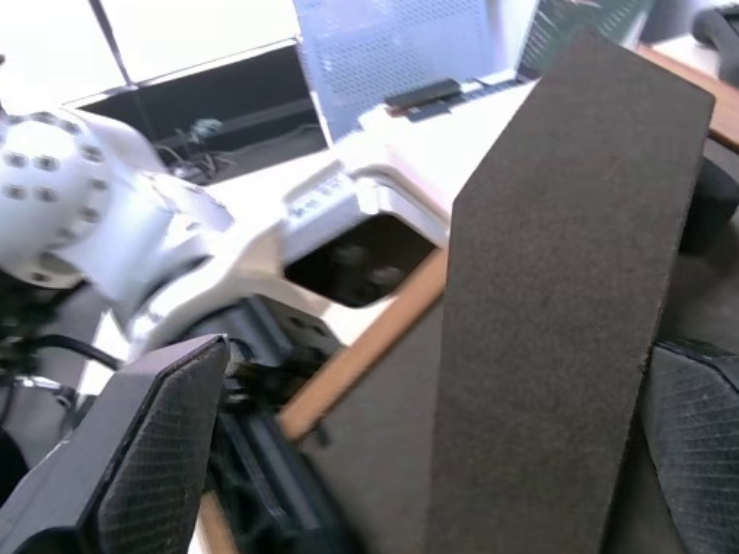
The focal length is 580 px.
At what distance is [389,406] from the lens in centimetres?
13.8

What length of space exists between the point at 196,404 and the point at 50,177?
0.14 meters

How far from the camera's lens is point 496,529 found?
0.10 m

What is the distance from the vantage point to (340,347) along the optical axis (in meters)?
0.18

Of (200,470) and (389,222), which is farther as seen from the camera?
(389,222)

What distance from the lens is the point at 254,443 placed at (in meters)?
0.14

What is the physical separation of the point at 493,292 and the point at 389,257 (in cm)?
7.2

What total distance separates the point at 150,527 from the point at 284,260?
10.4 cm

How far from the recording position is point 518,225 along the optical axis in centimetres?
10.5

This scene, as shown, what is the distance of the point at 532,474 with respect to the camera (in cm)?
9.6

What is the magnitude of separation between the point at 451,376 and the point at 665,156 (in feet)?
0.18

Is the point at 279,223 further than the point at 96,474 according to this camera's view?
Yes

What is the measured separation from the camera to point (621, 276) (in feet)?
0.32

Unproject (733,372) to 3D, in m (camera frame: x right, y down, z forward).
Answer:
(0.049, 0.013, 0.077)

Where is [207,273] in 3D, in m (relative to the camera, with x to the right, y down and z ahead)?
(-0.046, -0.001, 0.165)

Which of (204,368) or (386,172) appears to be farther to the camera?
(386,172)

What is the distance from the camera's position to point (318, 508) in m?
0.12

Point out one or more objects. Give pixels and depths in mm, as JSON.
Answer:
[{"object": "fold-out stand", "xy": [564, 324], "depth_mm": 98}]
